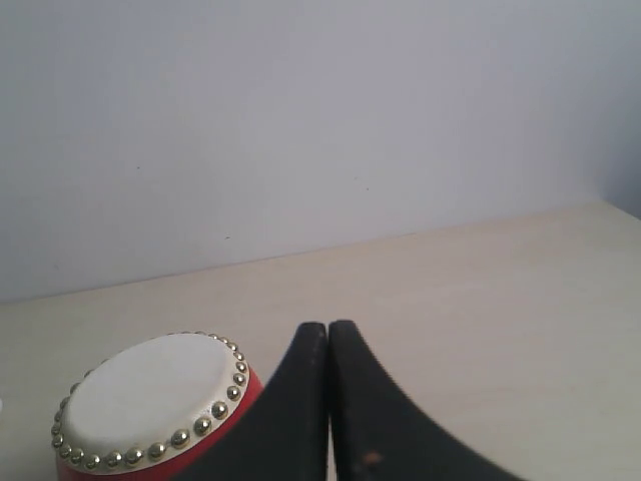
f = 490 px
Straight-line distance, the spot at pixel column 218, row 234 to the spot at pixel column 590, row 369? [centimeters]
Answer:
Somewhere around 48.5 cm.
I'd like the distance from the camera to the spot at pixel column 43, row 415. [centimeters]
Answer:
Approximately 46.8 cm.
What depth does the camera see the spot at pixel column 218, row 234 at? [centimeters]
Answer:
Maybe 71.3 cm.
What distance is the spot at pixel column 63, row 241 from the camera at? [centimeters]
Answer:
The camera is 69.9 cm from the spot at pixel column 63, row 241.
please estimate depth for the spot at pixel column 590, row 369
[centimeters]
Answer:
42.6 cm from the camera.
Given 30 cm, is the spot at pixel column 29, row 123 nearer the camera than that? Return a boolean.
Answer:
False
